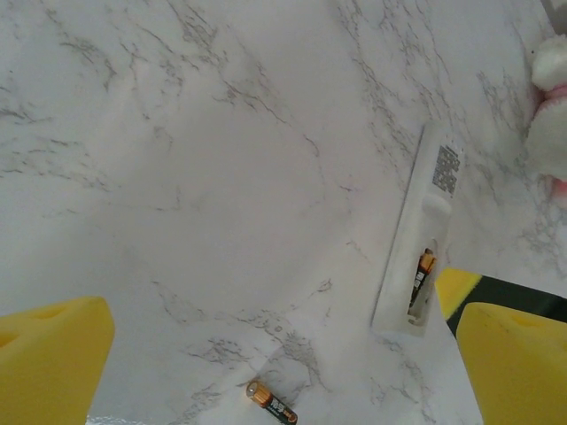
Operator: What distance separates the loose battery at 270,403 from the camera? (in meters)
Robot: The camera is 0.209 m from the loose battery at 270,403.
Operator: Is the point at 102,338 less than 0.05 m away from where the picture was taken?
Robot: nope
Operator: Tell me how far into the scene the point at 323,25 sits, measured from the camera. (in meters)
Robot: I'd estimate 0.234 m.
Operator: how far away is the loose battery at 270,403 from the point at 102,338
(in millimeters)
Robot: Estimated: 149 mm.
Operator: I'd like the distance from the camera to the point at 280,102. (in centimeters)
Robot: That's 21.7 cm.
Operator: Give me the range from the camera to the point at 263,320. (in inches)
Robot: Approximately 8.5 in.
